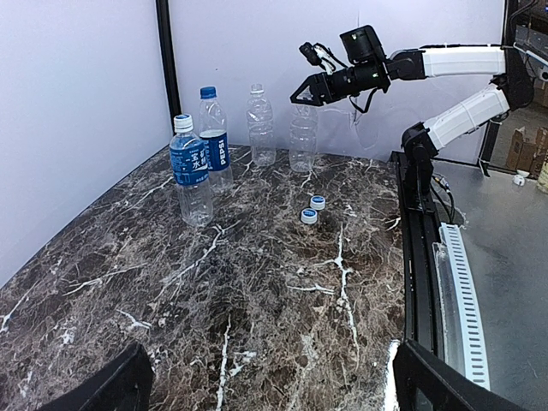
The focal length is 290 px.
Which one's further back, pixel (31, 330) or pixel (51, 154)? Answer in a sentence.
My answer is pixel (51, 154).

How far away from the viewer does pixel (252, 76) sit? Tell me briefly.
83 cm or so.

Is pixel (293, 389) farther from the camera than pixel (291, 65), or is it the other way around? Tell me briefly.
Pixel (291, 65).

